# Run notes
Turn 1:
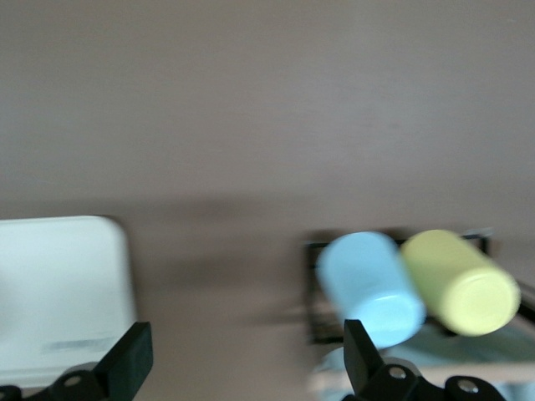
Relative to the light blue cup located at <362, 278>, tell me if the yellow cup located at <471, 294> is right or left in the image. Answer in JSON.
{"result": "right"}
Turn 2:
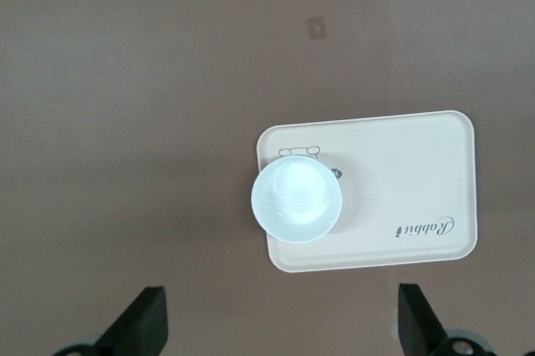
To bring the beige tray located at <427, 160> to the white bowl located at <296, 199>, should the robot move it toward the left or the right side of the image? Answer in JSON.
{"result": "left"}
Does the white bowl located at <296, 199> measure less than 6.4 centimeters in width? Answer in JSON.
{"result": false}
